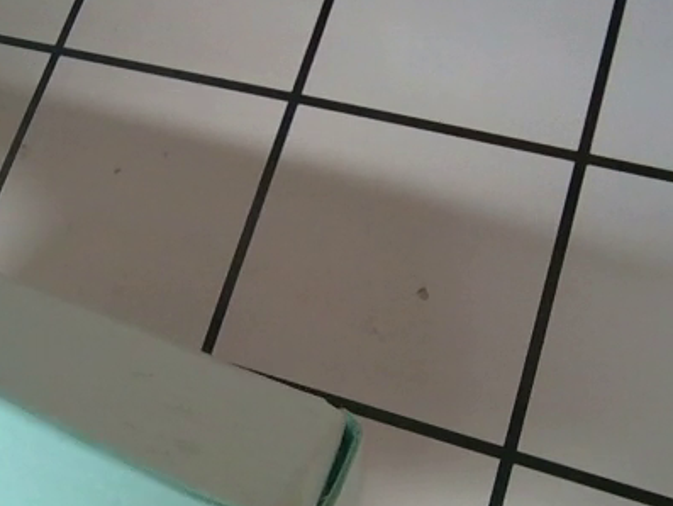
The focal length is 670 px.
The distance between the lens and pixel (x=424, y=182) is 23.3 centimetres.
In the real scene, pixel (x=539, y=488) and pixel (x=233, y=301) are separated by 11.1 centimetres, point to point.
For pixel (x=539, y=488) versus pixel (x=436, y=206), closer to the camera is pixel (x=539, y=488).
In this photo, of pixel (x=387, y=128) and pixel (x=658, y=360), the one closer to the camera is pixel (x=658, y=360).
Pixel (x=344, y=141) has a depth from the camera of 24.0 centimetres.
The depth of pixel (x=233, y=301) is 22.3 centimetres.
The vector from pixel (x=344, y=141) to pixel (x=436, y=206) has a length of 4.0 centimetres.
